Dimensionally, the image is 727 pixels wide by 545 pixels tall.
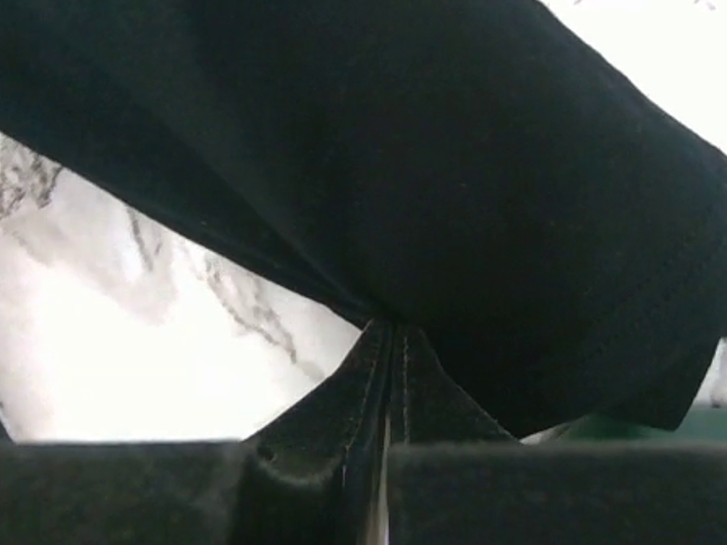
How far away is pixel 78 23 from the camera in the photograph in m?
0.138

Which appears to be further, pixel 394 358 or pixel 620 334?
pixel 620 334

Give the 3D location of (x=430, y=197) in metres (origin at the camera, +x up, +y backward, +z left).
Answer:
(0.017, -0.142, -0.015)

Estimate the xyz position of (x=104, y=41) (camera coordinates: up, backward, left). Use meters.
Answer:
(0.049, -0.139, 0.055)

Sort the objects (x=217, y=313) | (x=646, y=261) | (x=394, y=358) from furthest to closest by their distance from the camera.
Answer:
(x=217, y=313) > (x=646, y=261) > (x=394, y=358)

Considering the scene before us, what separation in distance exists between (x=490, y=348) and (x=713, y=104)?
0.244 ft

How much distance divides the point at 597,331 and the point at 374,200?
2.35 inches

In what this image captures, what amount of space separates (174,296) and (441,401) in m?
0.088

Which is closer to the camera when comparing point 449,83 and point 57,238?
point 449,83

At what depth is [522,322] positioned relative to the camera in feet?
0.486

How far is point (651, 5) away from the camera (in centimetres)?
12.4

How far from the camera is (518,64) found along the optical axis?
0.422ft

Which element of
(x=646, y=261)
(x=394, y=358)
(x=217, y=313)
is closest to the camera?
(x=394, y=358)

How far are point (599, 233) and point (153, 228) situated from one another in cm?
10.2

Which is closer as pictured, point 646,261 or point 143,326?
point 646,261

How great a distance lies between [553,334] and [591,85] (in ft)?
0.187

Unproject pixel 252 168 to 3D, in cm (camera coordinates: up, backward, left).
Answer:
(2.4, -14.7, 2.5)

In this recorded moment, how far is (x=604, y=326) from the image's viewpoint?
0.473 ft

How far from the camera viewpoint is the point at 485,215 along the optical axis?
0.465 feet

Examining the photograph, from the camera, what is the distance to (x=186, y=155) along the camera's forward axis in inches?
5.83

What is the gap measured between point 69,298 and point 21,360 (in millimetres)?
24

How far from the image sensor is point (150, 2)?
0.135m

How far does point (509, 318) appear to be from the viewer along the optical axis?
148mm
